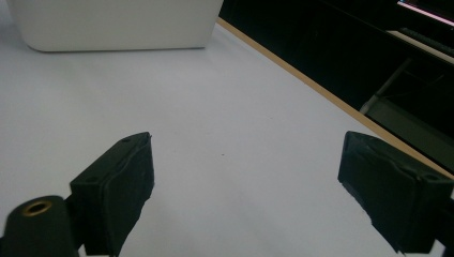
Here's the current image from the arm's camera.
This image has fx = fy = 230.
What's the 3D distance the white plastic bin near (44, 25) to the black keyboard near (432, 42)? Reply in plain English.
Close to 1524 mm.

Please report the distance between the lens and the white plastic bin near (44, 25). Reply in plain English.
About 251 mm from the camera.

